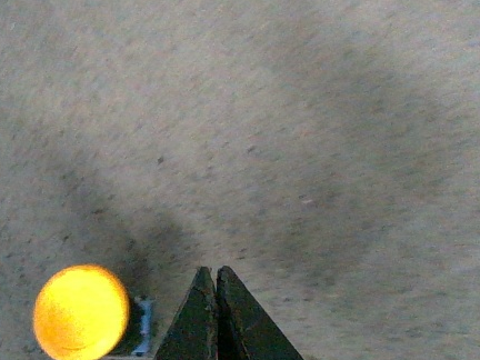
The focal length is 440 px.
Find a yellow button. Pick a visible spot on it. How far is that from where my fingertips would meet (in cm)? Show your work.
Where the fingertips would meet: pixel (214, 281), depth ≈ 10.0 cm
Yellow button: pixel (81, 316), depth ≈ 16.7 cm
Forward = object depth - fingertip depth = 16.7 - 10.0 = 6.7 cm
Right of the fingertips ≈ -4.5 cm
Down from the fingertips ≈ 2.8 cm
Total distance = sqrt(forward^2 + right^2 + down^2) = sqrt(6.7^2 + (-4.5)^2 + 2.8^2) = 8.5 cm
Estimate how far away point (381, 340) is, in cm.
22.1
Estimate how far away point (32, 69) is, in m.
0.33
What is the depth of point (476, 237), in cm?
23.7
